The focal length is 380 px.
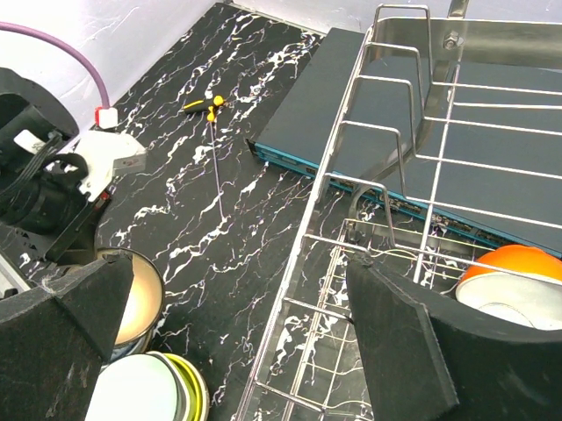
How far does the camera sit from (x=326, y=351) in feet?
1.652

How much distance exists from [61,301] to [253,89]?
694 mm

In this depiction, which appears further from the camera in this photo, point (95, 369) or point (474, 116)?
point (474, 116)

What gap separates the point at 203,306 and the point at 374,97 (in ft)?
1.392

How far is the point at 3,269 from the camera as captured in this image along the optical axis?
0.650 metres

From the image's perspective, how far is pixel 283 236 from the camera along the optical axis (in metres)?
0.588

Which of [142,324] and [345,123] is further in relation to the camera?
[142,324]

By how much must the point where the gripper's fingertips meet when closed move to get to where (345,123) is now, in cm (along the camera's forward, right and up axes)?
(7.1, 5.4, 6.9)

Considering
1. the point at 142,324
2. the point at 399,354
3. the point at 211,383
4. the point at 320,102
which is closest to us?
the point at 399,354

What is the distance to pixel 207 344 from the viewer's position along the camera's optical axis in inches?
20.91

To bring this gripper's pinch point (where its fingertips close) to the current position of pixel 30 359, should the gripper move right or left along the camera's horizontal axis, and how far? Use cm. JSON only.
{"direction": "left", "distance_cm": 3.7}

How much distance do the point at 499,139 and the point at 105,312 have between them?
0.582 meters

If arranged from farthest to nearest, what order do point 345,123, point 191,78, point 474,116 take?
point 191,78 → point 474,116 → point 345,123

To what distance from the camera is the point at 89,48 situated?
2.273ft

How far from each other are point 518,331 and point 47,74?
787 millimetres

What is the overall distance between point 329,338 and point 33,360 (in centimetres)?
46.8

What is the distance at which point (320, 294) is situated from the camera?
53.3 cm

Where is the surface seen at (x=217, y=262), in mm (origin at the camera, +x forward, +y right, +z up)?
(585, -100, -81)

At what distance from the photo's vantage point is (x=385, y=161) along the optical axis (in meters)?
0.388

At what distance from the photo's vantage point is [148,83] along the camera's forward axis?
2.615 ft

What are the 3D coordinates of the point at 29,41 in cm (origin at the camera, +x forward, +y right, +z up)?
(60.3, -41.8, 28.1)

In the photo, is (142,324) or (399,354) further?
(142,324)

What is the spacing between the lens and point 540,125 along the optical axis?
0.553 m

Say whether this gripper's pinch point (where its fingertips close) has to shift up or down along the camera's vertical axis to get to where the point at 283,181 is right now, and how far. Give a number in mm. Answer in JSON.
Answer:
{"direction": "up", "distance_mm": 68}

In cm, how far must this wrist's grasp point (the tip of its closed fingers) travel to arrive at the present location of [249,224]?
46.0

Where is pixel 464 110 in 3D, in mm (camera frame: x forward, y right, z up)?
(586, 274, 150)

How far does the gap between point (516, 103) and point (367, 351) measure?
0.588 metres
